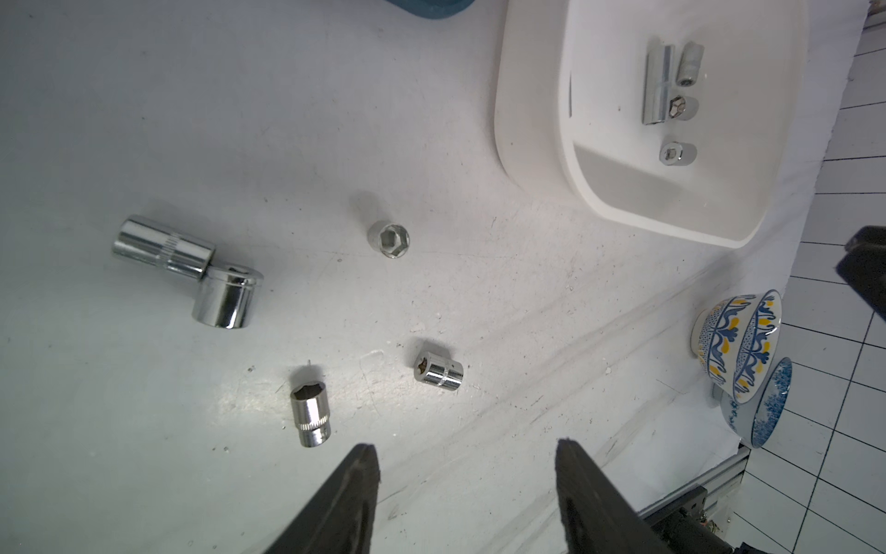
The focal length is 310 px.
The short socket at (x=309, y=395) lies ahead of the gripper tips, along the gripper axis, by 5 centimeters.
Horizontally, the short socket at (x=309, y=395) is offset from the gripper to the left.
